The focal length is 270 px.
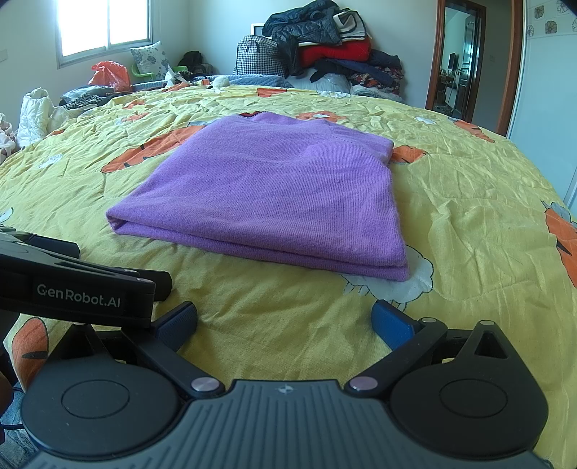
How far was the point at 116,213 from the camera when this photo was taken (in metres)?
0.189

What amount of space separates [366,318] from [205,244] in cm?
11.6

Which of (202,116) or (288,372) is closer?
(288,372)

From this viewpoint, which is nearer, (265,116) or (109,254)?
(109,254)

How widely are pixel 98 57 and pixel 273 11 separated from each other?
1723 mm

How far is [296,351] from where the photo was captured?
5.03 inches

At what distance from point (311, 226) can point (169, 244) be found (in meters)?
0.104

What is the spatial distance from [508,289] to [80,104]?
4.724ft

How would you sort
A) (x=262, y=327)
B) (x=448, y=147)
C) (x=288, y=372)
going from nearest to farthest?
(x=288, y=372) → (x=262, y=327) → (x=448, y=147)

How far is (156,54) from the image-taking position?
1.921m

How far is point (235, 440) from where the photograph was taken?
4.0 centimetres

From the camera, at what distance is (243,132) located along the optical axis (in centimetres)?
28.6

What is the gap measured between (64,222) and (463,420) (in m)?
0.330

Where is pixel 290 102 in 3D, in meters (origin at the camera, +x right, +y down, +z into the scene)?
(0.010, -0.336, 0.582)

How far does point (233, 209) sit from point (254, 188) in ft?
0.098

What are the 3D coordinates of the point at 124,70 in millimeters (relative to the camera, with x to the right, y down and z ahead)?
(-1049, -1118, 1245)

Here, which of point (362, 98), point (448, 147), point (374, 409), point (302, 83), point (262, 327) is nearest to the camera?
point (374, 409)

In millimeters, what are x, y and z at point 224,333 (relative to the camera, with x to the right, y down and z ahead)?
(-33, 48, 135)

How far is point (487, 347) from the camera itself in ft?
0.234

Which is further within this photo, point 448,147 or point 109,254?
point 448,147

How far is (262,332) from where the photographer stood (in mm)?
136

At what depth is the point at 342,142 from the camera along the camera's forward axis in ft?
0.827

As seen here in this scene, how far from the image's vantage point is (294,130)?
0.302 meters
